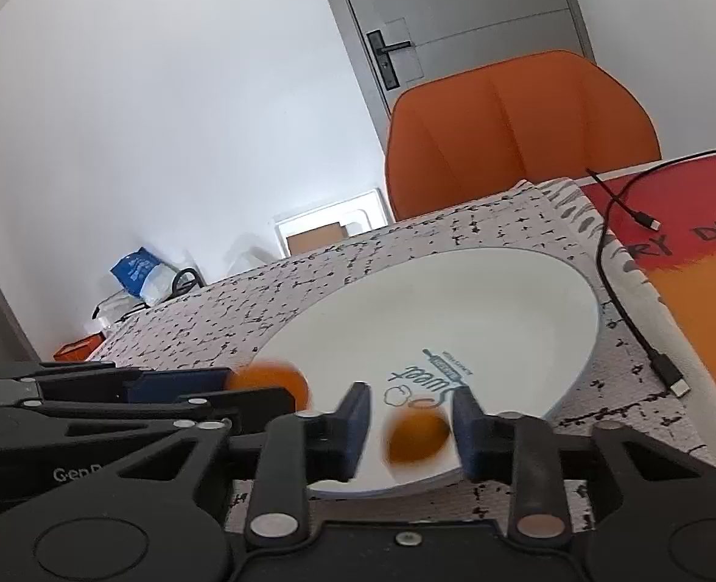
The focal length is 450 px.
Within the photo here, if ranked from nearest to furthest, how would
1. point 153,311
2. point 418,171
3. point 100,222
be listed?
point 153,311 < point 418,171 < point 100,222

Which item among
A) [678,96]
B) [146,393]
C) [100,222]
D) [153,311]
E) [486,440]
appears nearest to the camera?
[486,440]

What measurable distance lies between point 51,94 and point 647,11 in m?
2.49

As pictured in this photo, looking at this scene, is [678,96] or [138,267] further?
[138,267]

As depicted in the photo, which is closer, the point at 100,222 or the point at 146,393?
the point at 146,393

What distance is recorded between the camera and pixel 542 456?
75mm

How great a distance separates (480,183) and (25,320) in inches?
113.91

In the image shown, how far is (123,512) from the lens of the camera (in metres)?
0.06

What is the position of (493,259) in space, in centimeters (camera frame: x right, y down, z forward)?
(8.8, -2.0, 28.8)

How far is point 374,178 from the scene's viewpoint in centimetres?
173.4

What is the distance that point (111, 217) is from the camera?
200.9cm

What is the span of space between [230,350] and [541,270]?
0.27 m

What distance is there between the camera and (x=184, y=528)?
55 millimetres

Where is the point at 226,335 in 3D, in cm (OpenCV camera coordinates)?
(-12.9, 4.3, 43.1)

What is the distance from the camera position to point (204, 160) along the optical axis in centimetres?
182.2

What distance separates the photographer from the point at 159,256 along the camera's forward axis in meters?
2.07

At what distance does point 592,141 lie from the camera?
672 mm

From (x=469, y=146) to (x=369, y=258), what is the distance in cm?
37.4

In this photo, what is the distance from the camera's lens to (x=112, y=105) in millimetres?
1753

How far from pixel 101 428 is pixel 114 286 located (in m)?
2.41

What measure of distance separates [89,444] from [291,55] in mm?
1754

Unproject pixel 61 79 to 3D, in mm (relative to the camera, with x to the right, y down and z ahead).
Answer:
(-1493, -1012, 1710)

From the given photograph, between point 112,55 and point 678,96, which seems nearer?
point 678,96
